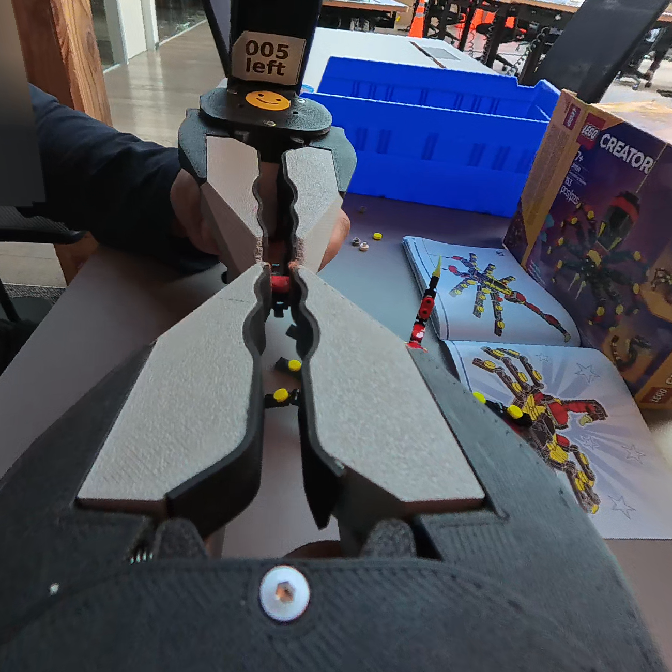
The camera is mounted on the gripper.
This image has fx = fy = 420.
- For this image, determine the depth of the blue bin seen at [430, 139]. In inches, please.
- Approximately 16.5 in
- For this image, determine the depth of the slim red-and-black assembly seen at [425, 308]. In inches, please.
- Approximately 11.9 in
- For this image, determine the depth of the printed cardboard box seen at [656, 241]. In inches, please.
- Approximately 10.3 in
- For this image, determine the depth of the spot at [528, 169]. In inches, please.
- Approximately 17.1 in
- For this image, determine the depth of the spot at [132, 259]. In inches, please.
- Approximately 12.9 in
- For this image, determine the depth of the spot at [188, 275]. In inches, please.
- Approximately 12.9 in
